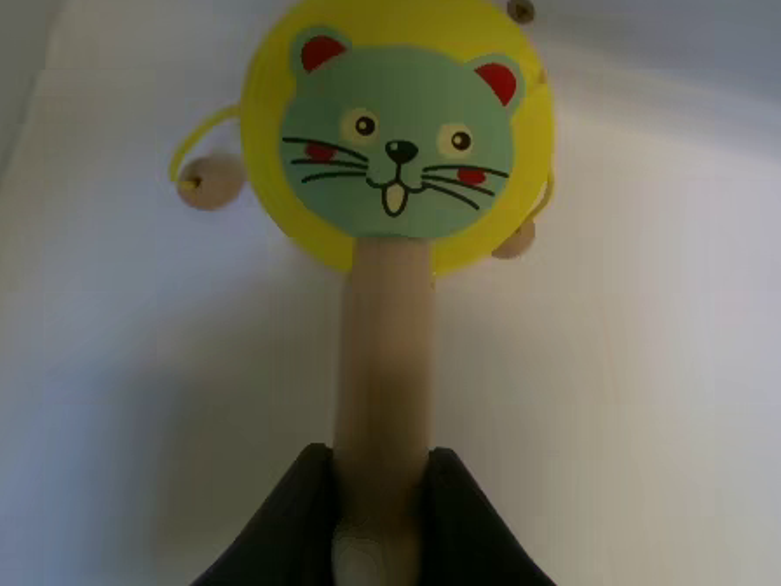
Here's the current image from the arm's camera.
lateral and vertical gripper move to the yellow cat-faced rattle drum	right 0.2 cm, up 5.5 cm
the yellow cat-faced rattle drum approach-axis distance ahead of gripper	2.0 cm
